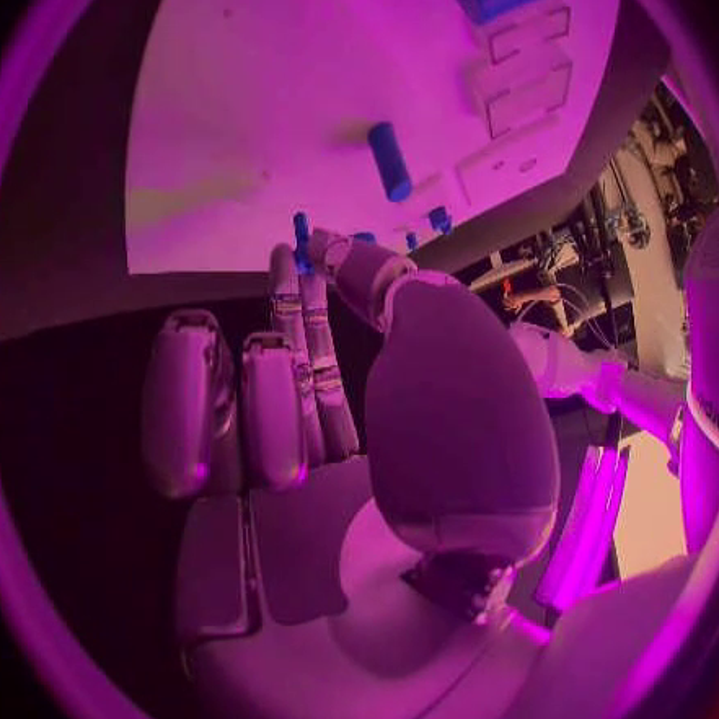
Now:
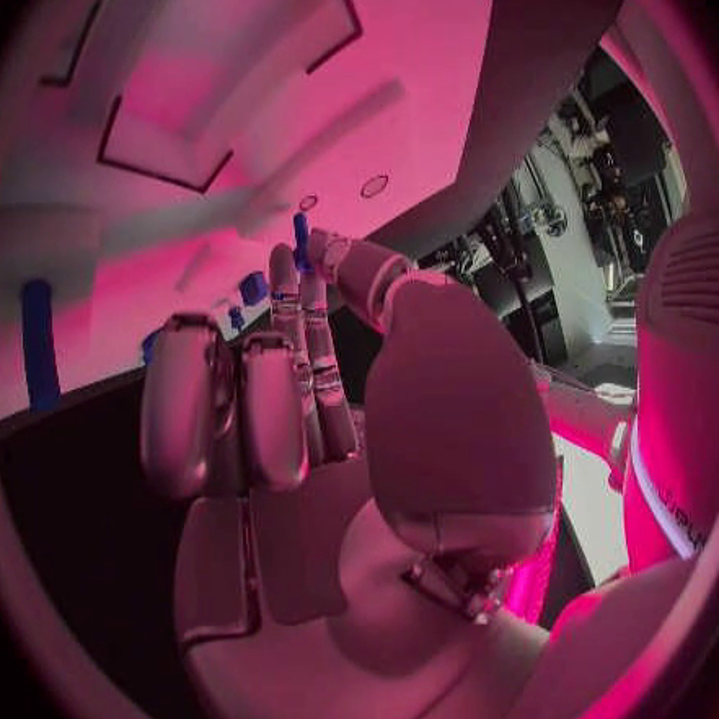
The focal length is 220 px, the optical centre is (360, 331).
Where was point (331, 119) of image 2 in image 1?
[529, 123]
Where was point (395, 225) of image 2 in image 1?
[518, 201]
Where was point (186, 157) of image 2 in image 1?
[500, 118]
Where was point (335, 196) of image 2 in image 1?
[509, 165]
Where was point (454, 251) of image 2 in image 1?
[537, 248]
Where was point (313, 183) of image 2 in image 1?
[507, 154]
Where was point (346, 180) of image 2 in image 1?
[519, 157]
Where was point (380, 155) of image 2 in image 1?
[537, 147]
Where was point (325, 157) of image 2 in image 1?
[519, 141]
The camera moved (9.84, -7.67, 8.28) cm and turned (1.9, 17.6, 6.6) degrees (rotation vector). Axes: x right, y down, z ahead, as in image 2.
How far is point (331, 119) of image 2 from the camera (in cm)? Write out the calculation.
In image 1: (529, 123)
Lens distortion: too large to triangulate
Depth ≈ 8.2 cm
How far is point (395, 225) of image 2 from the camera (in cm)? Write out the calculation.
In image 1: (518, 201)
Lens distortion: too large to triangulate
Depth ≈ 27.2 cm
